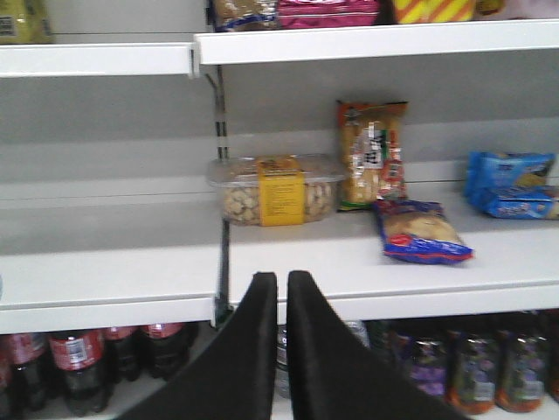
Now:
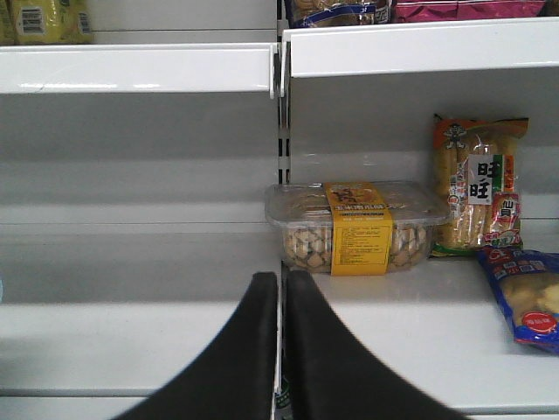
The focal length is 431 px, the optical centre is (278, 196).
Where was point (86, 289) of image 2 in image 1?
[61, 244]
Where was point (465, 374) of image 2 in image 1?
[346, 274]
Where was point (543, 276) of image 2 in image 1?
[412, 213]
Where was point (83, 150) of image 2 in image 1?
[52, 135]
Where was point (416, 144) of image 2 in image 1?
[326, 125]
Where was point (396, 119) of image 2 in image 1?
[310, 105]
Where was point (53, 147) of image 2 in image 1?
[25, 133]
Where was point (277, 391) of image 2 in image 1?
[214, 294]
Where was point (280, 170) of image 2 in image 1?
[220, 147]
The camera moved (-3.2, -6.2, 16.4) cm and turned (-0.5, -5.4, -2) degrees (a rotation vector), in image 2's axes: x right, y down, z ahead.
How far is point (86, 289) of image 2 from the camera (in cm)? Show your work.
Same point in image 1: (61, 244)
Lens distortion: small
With the camera's turn undone = (61, 244) rotated by (0.5, 5.4, 2) degrees = (109, 232)
Parallax in y = 232 - 289 = -57 px
Pixels from centre = 232 - 196 = 36 px
Depth = (focal length * move down - pixels from centre * move ahead) / parallax = (431 * (-6.2) - 36 * 16.4) / (-57) = (-2672.2 - 590.4) / (-57) = -3262.6 / (-57) = 57.2 cm
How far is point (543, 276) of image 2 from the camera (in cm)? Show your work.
Same point in image 1: (412, 213)
Lens distortion: small
With the camera's turn undone = (412, 213) rotated by (0.5, 5.4, 2) degrees = (457, 215)
Parallax in x = 457 - 543 = -86 px
Pixels from centre = 457 - 278 = 179 px
Depth = (focal length * move right - pixels from centre * move ahead) / parallax = (431 * (-3.2) - 179 * 16.4) / (-86) = (-1379.2 - 2935.6) / (-86) = -4314.8 / (-86) = 50.2 cm
